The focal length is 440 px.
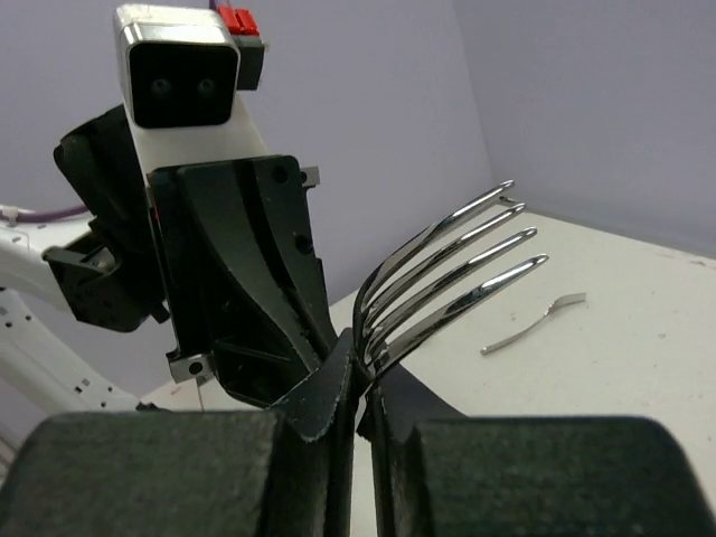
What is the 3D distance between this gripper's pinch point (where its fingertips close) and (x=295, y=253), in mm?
49

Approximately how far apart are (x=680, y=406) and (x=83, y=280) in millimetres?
532

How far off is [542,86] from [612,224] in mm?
260

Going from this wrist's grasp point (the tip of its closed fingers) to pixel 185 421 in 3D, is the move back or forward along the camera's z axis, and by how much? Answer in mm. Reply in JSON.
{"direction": "back", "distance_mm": 115}

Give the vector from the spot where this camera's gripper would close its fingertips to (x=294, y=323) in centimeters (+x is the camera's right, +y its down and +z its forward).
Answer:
(-2.5, 0.0, 1.4)

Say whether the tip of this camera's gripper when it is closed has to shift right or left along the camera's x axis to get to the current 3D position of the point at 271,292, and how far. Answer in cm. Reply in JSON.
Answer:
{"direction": "left", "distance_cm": 3.5}

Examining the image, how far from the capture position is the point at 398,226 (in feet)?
2.97

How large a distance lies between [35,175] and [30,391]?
0.34 m

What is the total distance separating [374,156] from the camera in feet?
2.74

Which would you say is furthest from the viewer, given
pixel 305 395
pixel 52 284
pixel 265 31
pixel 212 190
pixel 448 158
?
pixel 448 158

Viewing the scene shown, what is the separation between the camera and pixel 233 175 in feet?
0.58

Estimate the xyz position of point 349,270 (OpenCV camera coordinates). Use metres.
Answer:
(-0.035, -0.011, 0.885)

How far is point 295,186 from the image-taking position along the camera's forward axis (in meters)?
0.19

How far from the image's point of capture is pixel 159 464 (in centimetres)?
3.1

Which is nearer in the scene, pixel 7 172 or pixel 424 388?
pixel 424 388

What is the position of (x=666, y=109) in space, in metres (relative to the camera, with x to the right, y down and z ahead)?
(0.395, -0.220, 0.573)

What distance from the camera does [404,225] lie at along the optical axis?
0.91m

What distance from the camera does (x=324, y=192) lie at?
2.670 ft

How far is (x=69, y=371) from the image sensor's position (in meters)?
0.45

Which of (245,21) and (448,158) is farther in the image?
(448,158)

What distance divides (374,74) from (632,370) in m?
0.62

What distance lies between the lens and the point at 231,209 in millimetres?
174

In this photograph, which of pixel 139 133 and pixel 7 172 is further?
pixel 7 172

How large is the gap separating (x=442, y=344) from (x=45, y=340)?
0.48m

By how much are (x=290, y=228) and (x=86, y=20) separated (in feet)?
2.04

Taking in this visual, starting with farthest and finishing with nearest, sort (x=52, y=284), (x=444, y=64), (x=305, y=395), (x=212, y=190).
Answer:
(x=444, y=64)
(x=52, y=284)
(x=212, y=190)
(x=305, y=395)

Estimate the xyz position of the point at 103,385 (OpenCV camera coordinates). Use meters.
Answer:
(-0.287, 0.120, 0.475)
